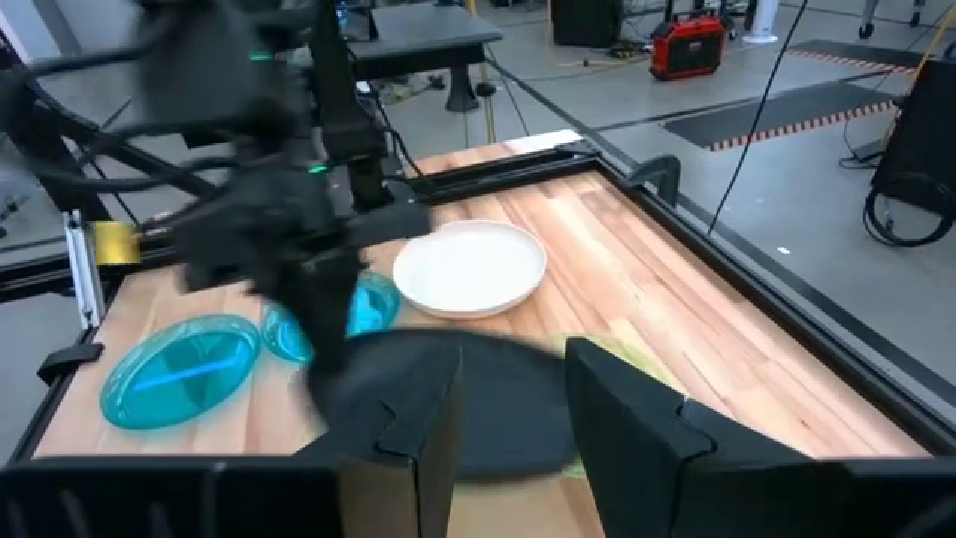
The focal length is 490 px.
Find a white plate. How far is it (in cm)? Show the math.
Position in the image: (469, 268)
Edges: (393, 269), (544, 269)
Size in the image = 544 - 393 = 151 px
True size ≈ 18.3 cm
Depth = focal length · true size / size in the image = 490 · 18.3 / 151 = 59.4 cm
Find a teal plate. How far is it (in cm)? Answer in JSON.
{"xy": [181, 372], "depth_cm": 50.0}
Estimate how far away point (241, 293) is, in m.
0.606
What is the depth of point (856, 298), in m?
1.719
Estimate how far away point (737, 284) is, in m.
0.531
